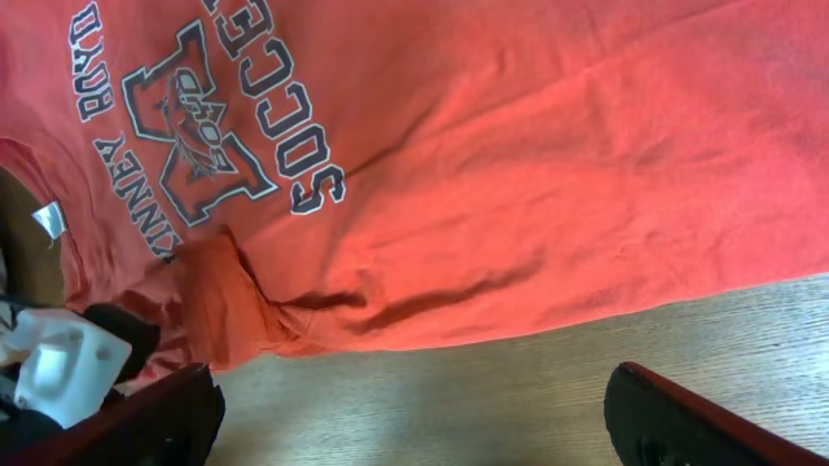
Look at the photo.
1. hmm, the red cloth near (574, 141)... left of my hand or right?
right
2. What is the forward (approach-axis) distance from the jaw tips to the red cloth in mm?
162
